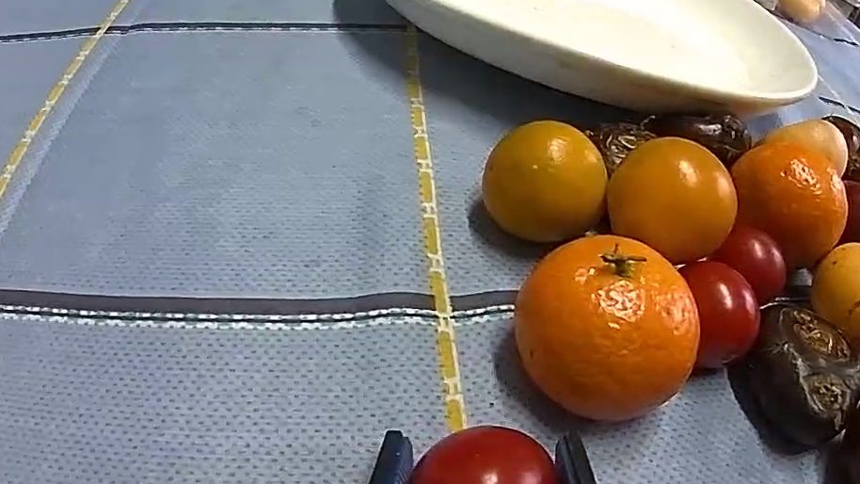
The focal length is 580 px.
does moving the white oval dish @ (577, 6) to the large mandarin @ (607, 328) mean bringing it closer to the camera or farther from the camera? closer
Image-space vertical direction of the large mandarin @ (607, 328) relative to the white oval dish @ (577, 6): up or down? down
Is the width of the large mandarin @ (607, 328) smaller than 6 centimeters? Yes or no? yes
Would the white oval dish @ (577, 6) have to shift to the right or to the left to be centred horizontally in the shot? left
